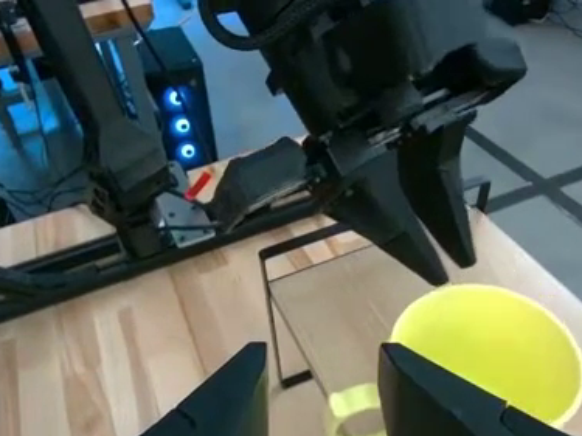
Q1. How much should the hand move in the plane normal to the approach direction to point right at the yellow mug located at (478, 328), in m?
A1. 0.088 right, then 0.061 down

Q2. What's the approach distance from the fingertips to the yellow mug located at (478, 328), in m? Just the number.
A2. 0.140

